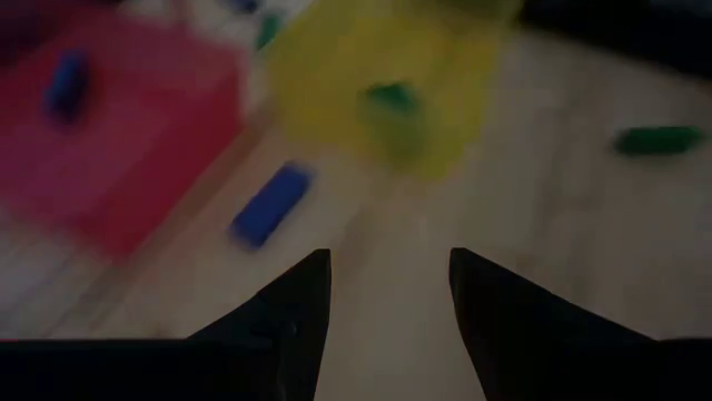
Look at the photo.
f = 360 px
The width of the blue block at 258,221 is 3 centimeters.
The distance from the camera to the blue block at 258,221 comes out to 26 centimeters.
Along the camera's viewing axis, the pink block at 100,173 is 29 centimeters out.
